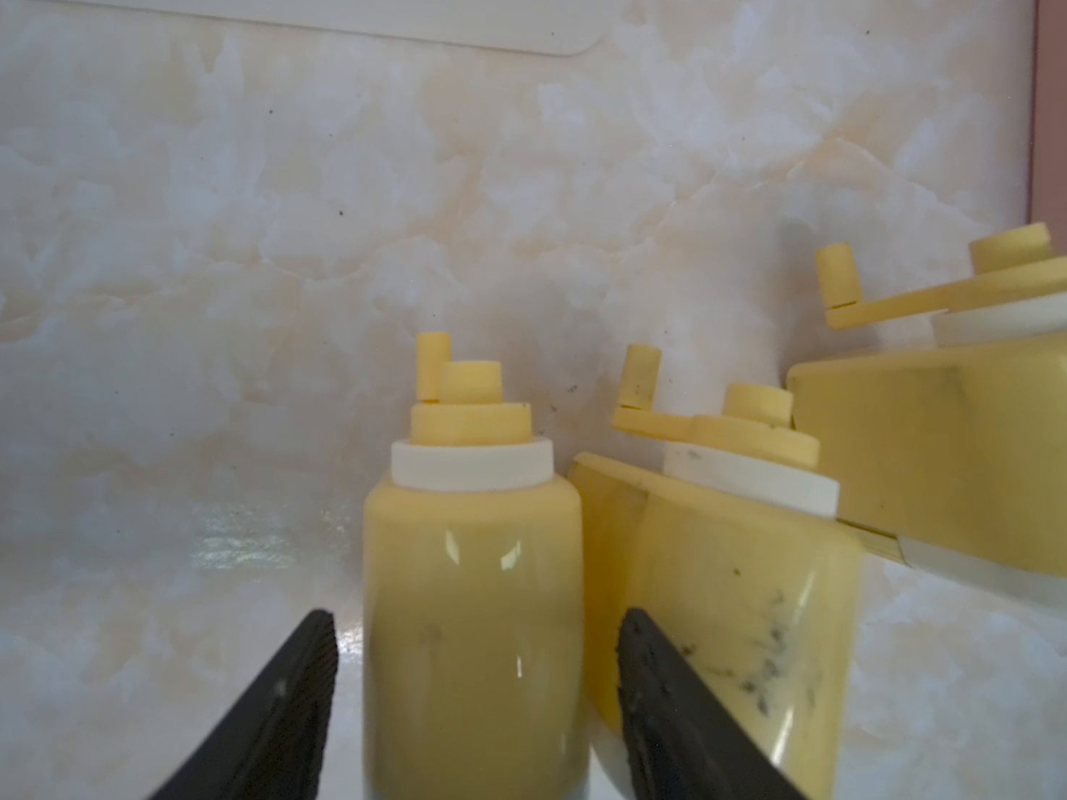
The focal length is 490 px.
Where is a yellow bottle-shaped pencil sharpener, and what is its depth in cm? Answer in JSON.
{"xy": [1000, 442], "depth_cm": 11.1}
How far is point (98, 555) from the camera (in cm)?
15.6
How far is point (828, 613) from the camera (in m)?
0.09
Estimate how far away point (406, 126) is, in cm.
17.3
